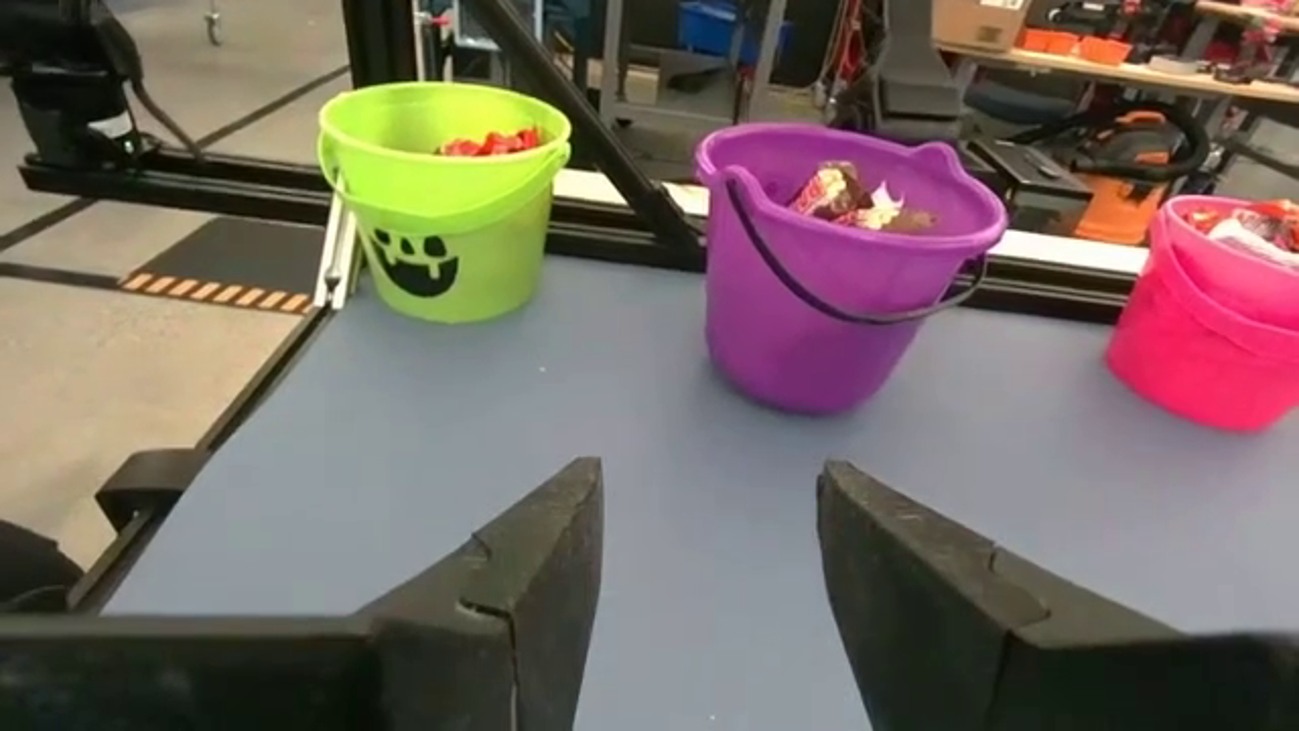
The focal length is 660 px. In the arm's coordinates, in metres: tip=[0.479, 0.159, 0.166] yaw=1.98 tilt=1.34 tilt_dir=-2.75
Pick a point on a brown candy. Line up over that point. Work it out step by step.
Brown candy: pixel (833, 193)
Where the gripper would land: below the image
Error right in the image ≈ 0.095 m
Error up in the image ≈ 0.285 m
Image right, in the arm's axes = (cos(yaw), sin(yaw)) = (cos(1.98), sin(1.98)) = (-0.398, 0.917)
Image up, in the arm's axes = (-sin(yaw), cos(yaw)) = (-0.917, -0.398)
Move = error right × image right + error up × image up = 0.095 × (-0.398, 0.917) + 0.285 × (-0.917, -0.398) = (-0.299, -0.026) m
New position = tip + move = (0.479, 0.159) + (-0.299, -0.026) = (0.180, 0.133) m
Length of the move = √((-0.299)² + (-0.026)²) = 0.300 m
Already lined up (within 0.02 m)? 0.300 ≥ 0.02, so no
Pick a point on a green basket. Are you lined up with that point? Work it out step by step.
Green basket: pixel (453, 212)
Where the gripper would land: below the image
Error right in the image ≈ -0.117 m
Error up in the image ≈ 0.271 m
Image right, in the arm's axes = (cos(yaw), sin(yaw)) = (cos(1.98), sin(1.98)) = (-0.398, 0.917)
Image up, in the arm's axes = (-sin(yaw), cos(yaw)) = (-0.917, -0.398)
Move = error right × image right + error up × image up = -0.117 × (-0.398, 0.917) + 0.271 × (-0.917, -0.398) = (-0.202, -0.215) m
New position = tip + move = (0.479, 0.159) + (-0.202, -0.215) = (0.277, -0.056) m
Length of the move = √((-0.202)² + (-0.215)²) = 0.295 m
Lined up (within 0.02 m)? 0.295 ≥ 0.02, so no
